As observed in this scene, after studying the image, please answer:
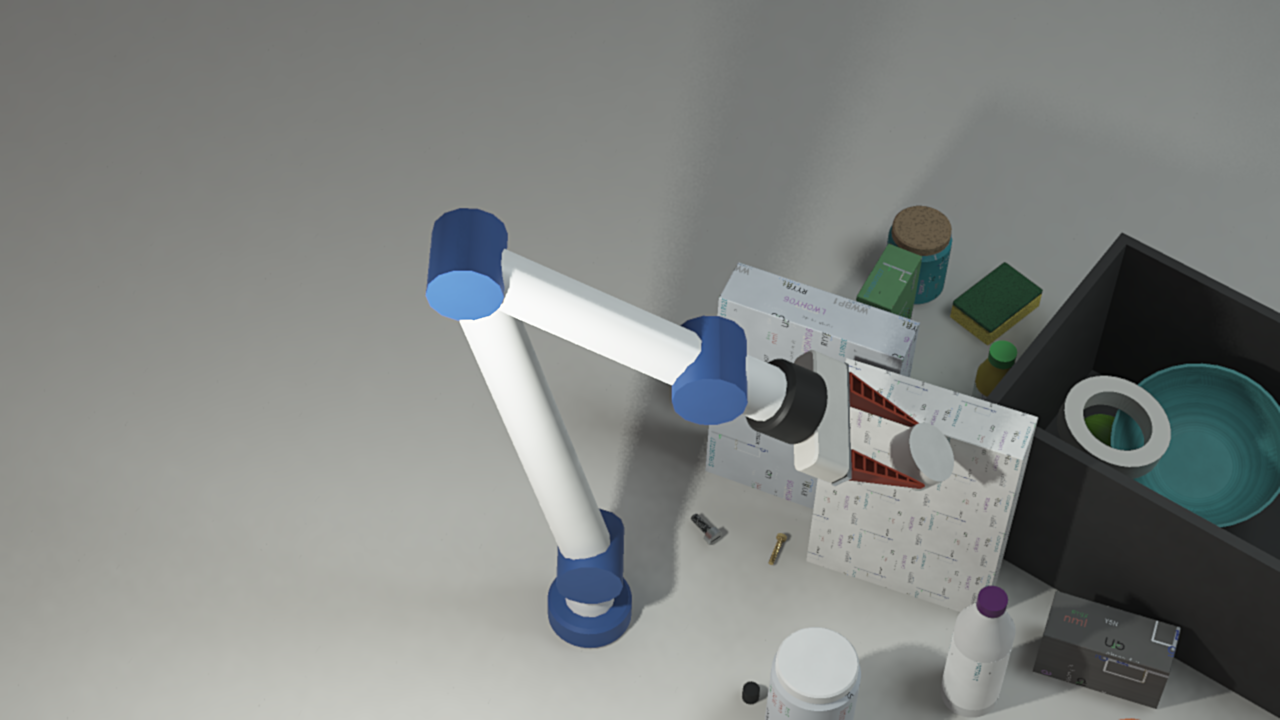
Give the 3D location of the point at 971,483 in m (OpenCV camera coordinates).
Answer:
(0.329, 0.123, 2.391)

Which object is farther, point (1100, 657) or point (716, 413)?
point (1100, 657)

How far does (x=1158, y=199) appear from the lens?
116.03 inches

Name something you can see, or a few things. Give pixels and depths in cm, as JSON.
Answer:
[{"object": "cylinder", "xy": [922, 454], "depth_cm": 230.1}, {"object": "sponge", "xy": [996, 303], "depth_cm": 279.6}]

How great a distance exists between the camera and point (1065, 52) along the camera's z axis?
3107mm

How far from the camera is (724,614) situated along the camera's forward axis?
2.552 meters

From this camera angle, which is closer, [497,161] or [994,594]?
[994,594]

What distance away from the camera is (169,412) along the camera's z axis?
2.703 m

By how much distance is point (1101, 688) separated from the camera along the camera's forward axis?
8.191 ft

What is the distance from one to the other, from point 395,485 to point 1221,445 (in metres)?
0.896

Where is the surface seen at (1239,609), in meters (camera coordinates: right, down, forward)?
(0.601, 0.250, 2.413)

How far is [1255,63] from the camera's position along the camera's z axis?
3.103m

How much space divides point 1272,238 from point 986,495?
0.722 meters

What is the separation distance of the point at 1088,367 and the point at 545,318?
0.869 meters

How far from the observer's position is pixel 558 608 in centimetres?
251.0

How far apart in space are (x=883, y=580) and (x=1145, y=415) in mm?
326

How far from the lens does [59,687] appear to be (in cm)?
247.6
